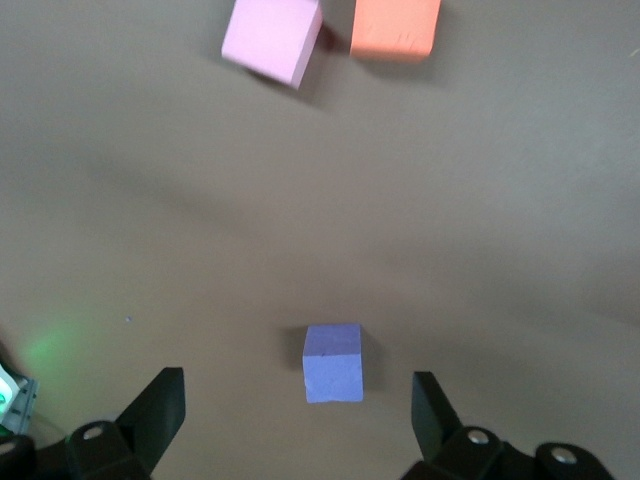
Along the optical axis, the spot at pixel (306, 210) lies beyond the spot at pixel (414, 39) by 108 mm.
Along the optical axis, the spot at pixel (268, 442) lies beyond the spot at pixel (549, 40) by 162 mm.
A straight line from the lone purple cube near (334, 362) to the spot at pixel (268, 442) would be 200 mm long.
From the spot at pixel (417, 317) to the spot at pixel (306, 210) it is 173 mm.
Looking through the camera, the lone purple cube near (334, 362) is about 389 mm away.
Measured from the camera, the spot at pixel (314, 244) is 415 mm away.
